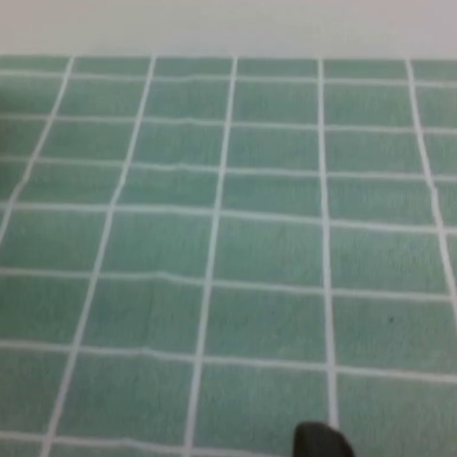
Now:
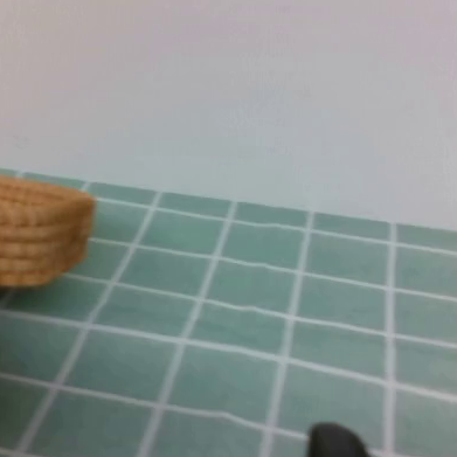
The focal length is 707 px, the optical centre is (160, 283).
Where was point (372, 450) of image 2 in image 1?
[311, 288]
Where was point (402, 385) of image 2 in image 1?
[337, 221]
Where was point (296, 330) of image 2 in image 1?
[226, 182]
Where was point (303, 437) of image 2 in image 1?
[242, 286]
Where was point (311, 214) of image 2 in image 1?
[234, 61]
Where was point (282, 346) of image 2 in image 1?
[213, 200]
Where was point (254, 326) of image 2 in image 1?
[184, 184]
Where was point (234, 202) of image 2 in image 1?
[152, 58]
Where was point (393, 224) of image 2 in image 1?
[320, 61]
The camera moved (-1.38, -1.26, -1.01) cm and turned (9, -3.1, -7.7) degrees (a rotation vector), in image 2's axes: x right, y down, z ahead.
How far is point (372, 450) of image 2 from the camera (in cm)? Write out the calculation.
In image 1: (311, 288)
Lens distortion: small
Without the rotation = (311, 288) rotated by (-9, 3.1, 7.7) degrees = (345, 424)
Parallax in x = 345 - 372 = -27 px
Pixels from centre = 345 - 160 = 185 px
Depth = (focal length · move right - pixels from centre · move ahead) / parallax = (707 · (-1.38) - 185 · (-1.01)) / (-27) = (-975.66 - (-186.85)) / (-27) = -788.81 / (-27) = 29.2 cm
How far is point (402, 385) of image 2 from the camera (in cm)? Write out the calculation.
In image 1: (337, 221)
Lens distortion: small
Without the rotation = (337, 221) rotated by (-9, 3.1, 7.7) degrees = (378, 359)
Parallax in y = 359 - 385 = -26 px
Pixels from centre = 359 - 283 = 76 px
Depth = (focal length · move down - pixels from centre · move ahead) / parallax = (707 · (-1.26) - 76 · (-1.01)) / (-26) = (-890.82 - (-76.76)) / (-26) = -814.06 / (-26) = 31.3 cm
